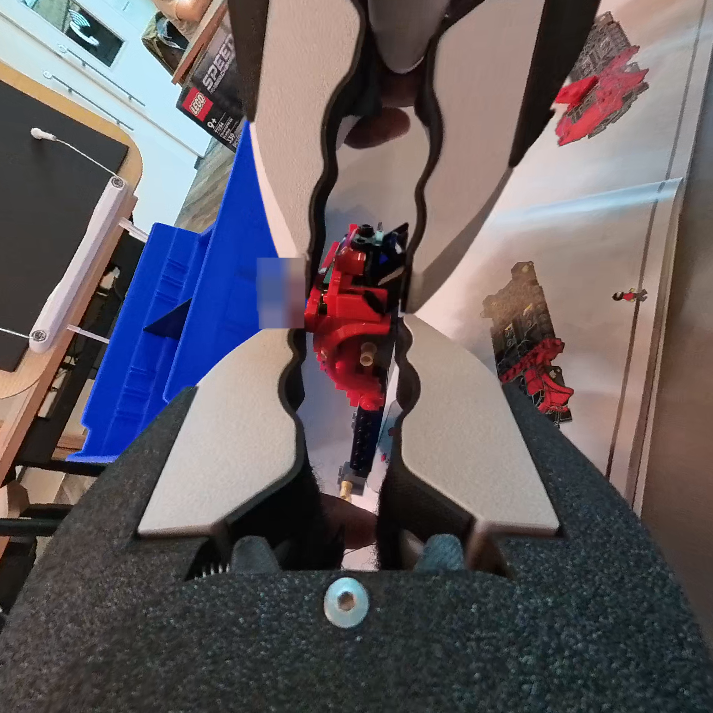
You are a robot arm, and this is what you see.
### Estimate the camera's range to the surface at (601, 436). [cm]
15.1 centimeters

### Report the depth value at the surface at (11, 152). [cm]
37.9 centimeters

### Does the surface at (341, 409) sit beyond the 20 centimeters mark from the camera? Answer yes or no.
yes

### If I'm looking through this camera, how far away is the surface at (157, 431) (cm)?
8.1 centimeters

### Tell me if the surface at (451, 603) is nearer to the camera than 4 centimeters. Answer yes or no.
no

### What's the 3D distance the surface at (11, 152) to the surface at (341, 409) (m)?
0.452 meters

